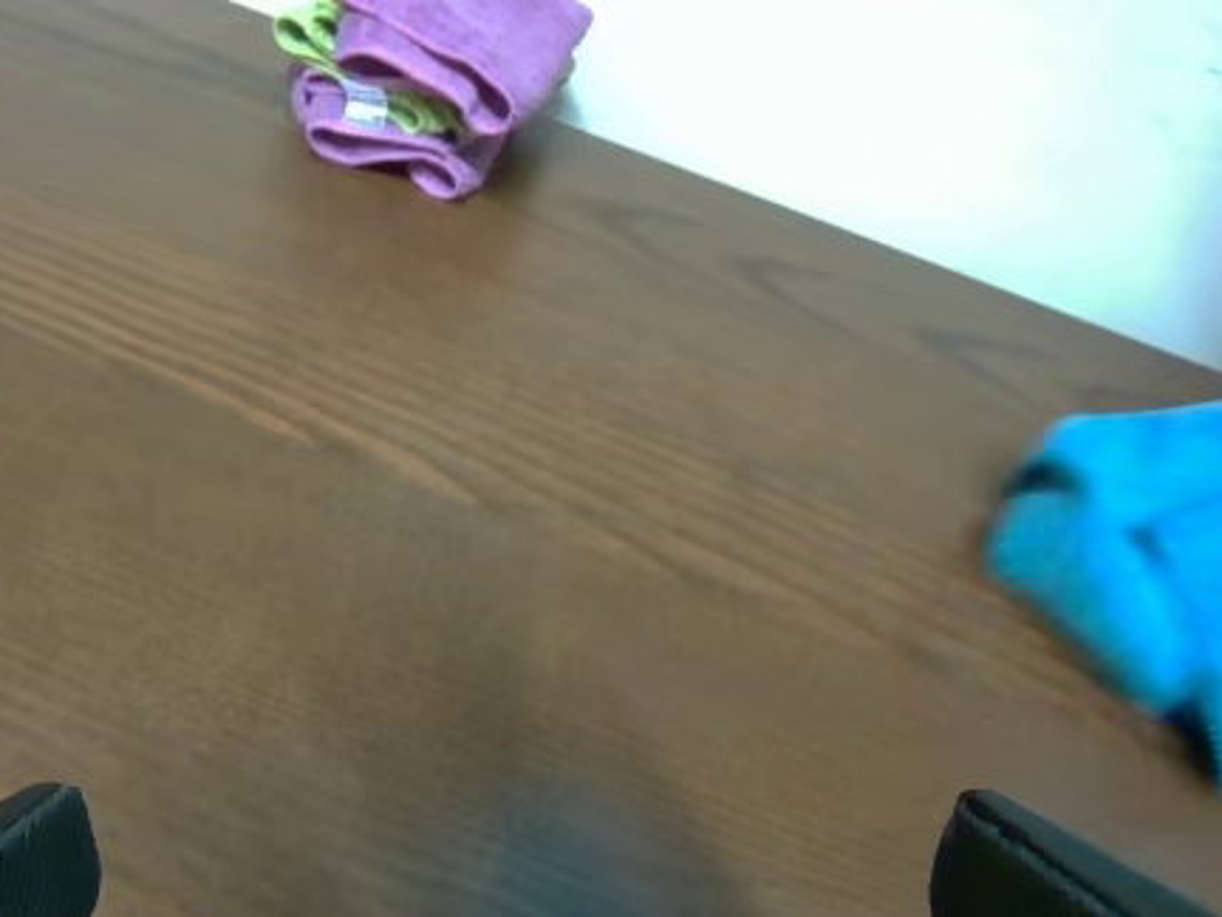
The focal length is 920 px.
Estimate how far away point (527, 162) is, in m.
0.528
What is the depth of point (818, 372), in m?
0.453
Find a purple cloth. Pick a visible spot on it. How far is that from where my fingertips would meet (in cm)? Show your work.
Where the fingertips would meet: at (499, 836), depth ≈ 9.5 cm
Purple cloth: at (479, 52), depth ≈ 41.4 cm
Ahead = object depth − fingertip depth = 41.4 − 9.5 = 31.9 cm
Right of the fingertips ≈ -1.2 cm
Down from the fingertips ≈ -24.1 cm
Distance = √(ahead² + right² + down²) = √(31.9² + (-1.2)² + (-24.1)²) = 40.0 cm
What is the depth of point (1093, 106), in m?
0.521
